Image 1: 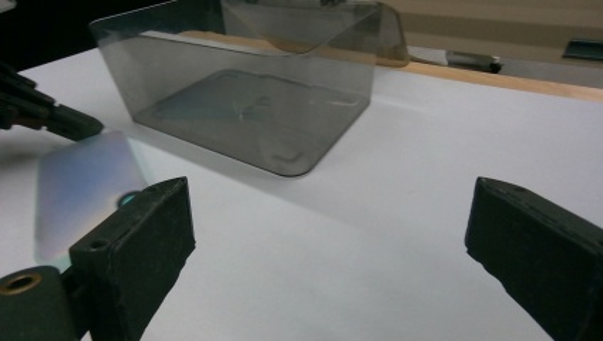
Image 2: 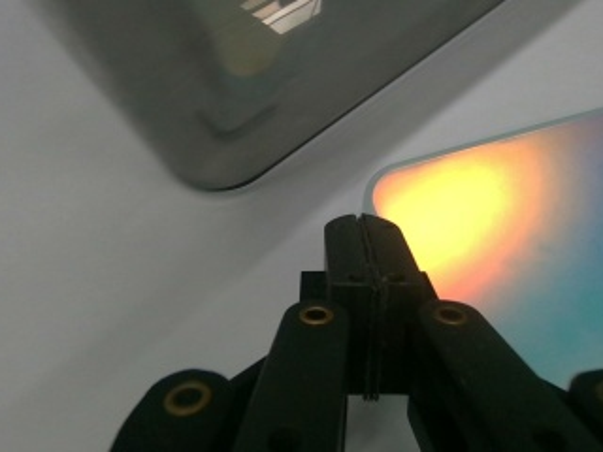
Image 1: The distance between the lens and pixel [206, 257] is 19 centimeters.
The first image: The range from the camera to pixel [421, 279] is 17 centimeters.
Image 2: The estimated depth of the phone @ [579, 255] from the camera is 11 centimeters.
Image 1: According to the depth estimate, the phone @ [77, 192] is 25 centimeters from the camera.
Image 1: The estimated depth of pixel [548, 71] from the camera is 155 centimeters.
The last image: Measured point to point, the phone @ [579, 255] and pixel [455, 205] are 4 centimeters apart.
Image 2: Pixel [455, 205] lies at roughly 11 centimeters from the camera.
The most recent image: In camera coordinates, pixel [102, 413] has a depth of 10 centimeters.
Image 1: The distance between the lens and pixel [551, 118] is 30 centimeters.
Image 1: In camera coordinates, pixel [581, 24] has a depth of 102 centimeters.
